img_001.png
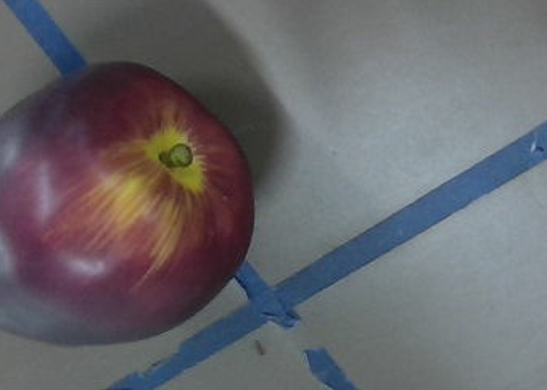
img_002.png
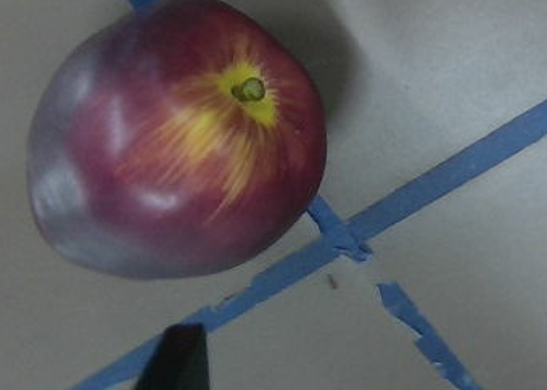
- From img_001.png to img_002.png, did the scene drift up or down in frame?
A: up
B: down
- A: up
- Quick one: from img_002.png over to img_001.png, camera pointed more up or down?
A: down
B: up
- B: up
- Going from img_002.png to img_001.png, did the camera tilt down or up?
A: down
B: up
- B: up
